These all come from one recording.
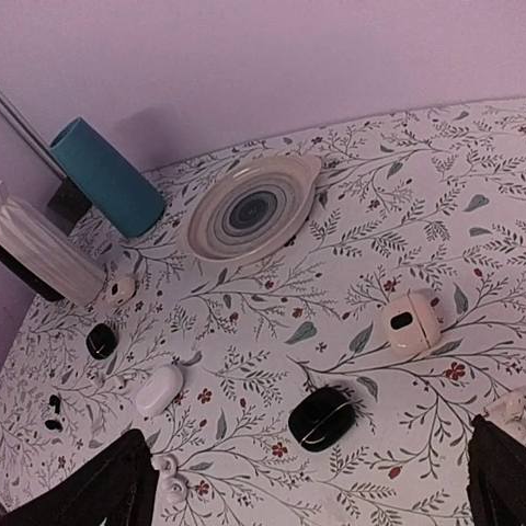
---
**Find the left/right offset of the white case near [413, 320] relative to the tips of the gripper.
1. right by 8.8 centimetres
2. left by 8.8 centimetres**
1

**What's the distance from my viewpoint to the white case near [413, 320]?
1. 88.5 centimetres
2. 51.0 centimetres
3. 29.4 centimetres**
3

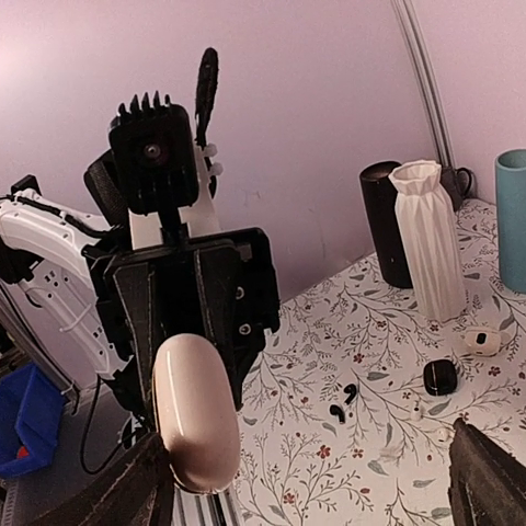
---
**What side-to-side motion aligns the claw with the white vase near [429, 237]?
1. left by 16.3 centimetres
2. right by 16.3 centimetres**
2

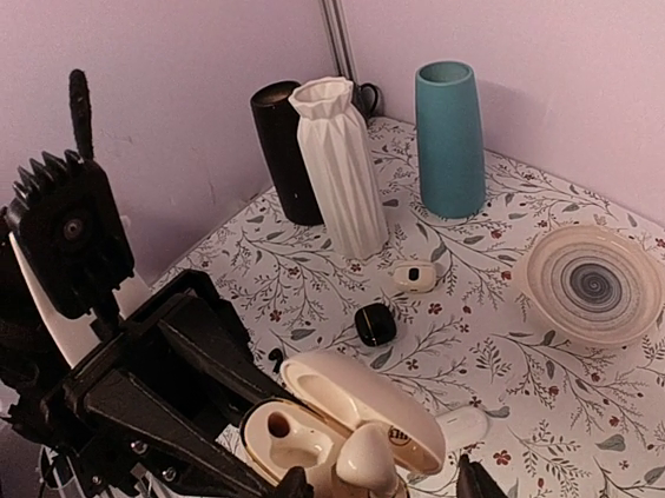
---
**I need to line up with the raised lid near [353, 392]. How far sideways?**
Left by 0.8 centimetres.

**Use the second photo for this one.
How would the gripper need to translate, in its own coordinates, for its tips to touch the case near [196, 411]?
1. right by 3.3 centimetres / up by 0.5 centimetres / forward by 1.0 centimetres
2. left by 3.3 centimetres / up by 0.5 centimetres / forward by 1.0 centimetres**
2

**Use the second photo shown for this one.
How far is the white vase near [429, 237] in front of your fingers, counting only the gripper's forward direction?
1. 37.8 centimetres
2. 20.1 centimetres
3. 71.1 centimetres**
1

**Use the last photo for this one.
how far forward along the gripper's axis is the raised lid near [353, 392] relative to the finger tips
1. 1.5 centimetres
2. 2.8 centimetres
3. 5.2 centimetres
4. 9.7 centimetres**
1

